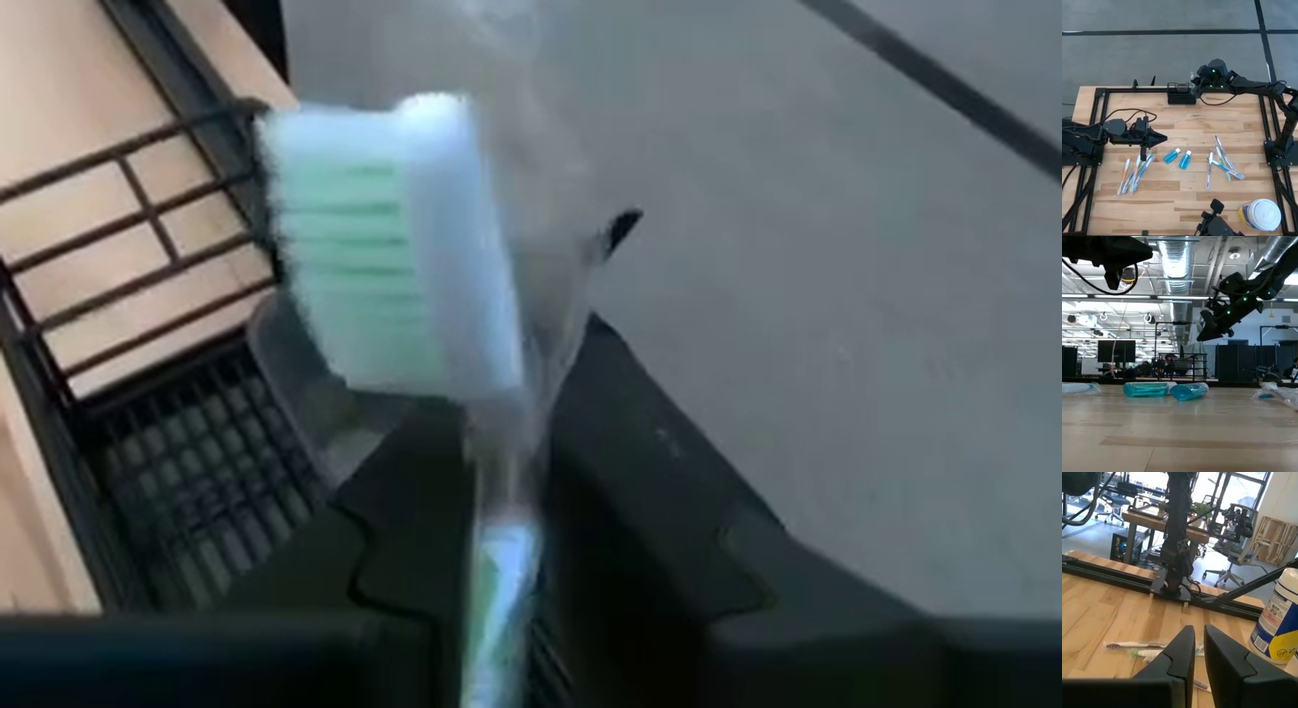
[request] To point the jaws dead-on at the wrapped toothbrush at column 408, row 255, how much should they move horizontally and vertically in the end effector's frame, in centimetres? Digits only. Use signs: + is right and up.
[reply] [-1.1, 2.6]
